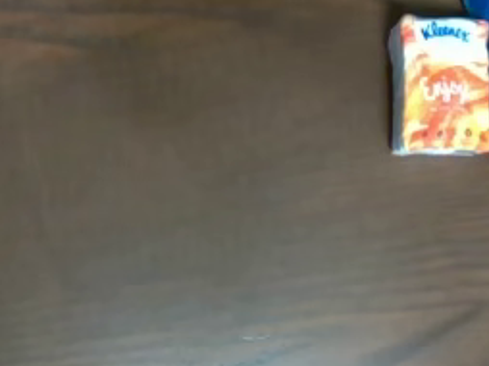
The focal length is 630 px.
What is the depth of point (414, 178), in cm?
36.9
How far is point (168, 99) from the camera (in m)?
0.35
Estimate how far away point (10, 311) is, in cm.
34.2
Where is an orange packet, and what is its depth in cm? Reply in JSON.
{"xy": [436, 47], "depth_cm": 33.3}
